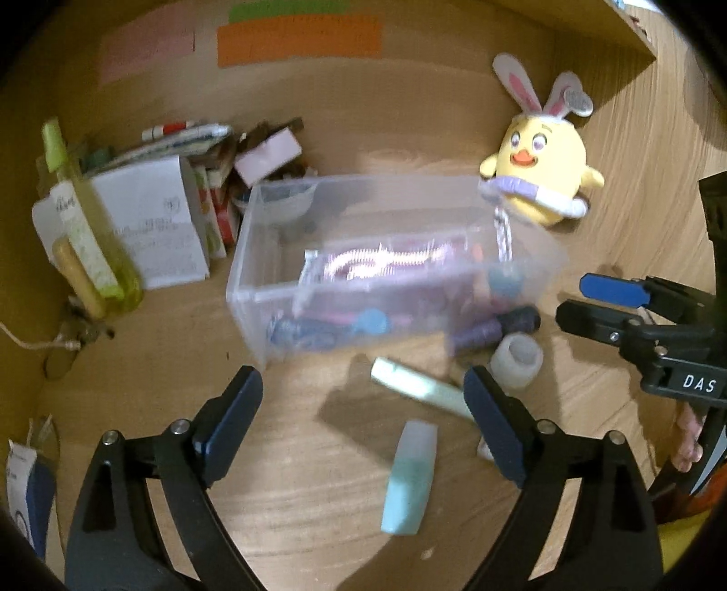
What's the camera's distance to the surface at (x=397, y=120)?
(A) 338 mm
(B) 512 mm

A

What's the depth to the surface at (x=309, y=218)?
(A) 289 mm
(B) 78 mm
(C) 151 mm

A

Tell me how far into the scene the surface at (x=365, y=402) sits, measured from the camera.
(A) 179 mm
(B) 255 mm
(C) 126 mm
(D) 88 mm

A

Tell me the distance from the viewpoint to the surface at (x=505, y=438).
(A) 112 mm
(B) 68 mm
(C) 42 mm

B

Say which is nearer to the lens: the surface at (x=442, y=478) or the surface at (x=303, y=147).
(A) the surface at (x=442, y=478)
(B) the surface at (x=303, y=147)

A

Check: the surface at (x=290, y=227) nearer than 400 mm to camera?
(A) Yes
(B) No

A

